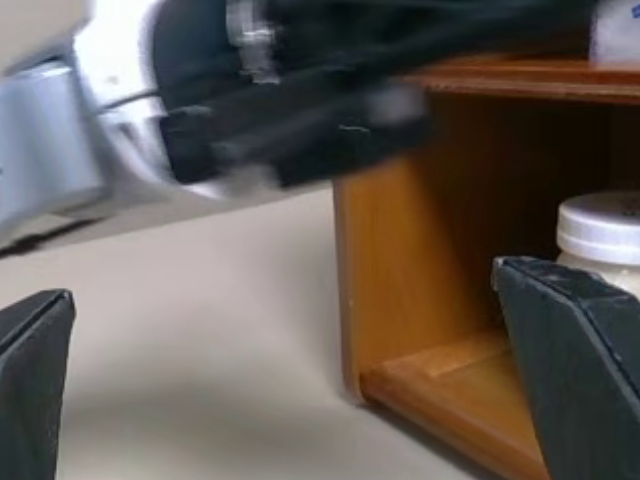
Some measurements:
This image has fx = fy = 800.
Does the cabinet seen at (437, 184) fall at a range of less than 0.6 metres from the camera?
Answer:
yes
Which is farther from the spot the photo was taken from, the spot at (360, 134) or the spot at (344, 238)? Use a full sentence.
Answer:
Of the spot at (360, 134) and the spot at (344, 238), the one farther from the camera is the spot at (344, 238).
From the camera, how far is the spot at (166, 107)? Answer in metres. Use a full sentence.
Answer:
The spot at (166, 107) sits 0.178 metres from the camera.
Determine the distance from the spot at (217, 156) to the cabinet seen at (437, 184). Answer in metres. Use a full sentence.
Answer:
Between the spot at (217, 156) and the cabinet seen at (437, 184), the distance is 0.213 metres.
